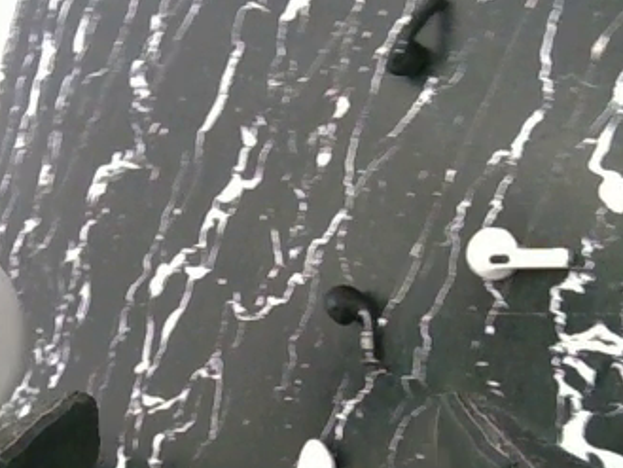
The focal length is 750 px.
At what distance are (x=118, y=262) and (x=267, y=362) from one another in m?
0.155

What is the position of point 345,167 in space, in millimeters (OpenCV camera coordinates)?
(14, -26, 312)

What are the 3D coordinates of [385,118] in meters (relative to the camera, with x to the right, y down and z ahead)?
(0.029, -0.045, 0.300)

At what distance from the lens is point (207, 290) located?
0.368 meters

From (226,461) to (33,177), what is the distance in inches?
12.64

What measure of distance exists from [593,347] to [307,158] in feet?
0.512

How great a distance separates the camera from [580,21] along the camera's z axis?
9.64 inches

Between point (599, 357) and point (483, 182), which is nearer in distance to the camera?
point (599, 357)

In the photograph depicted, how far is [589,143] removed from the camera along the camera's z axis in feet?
0.765

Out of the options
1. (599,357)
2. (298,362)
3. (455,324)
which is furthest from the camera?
(298,362)

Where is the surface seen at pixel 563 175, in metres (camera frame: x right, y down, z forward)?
(0.079, -0.018, 0.237)

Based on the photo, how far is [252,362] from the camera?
1.088 ft

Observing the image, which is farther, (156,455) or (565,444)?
(156,455)

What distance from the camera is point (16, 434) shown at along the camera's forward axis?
11.0cm

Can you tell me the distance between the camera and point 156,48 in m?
0.451

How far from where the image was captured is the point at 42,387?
19.26 inches

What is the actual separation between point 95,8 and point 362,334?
13.86 inches

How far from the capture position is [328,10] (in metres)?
0.339

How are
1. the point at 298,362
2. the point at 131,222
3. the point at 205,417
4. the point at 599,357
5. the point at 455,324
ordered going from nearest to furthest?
the point at 599,357, the point at 455,324, the point at 298,362, the point at 205,417, the point at 131,222

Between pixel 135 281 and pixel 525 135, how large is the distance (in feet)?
0.813

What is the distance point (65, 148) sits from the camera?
1.727ft

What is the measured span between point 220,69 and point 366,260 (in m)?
0.156
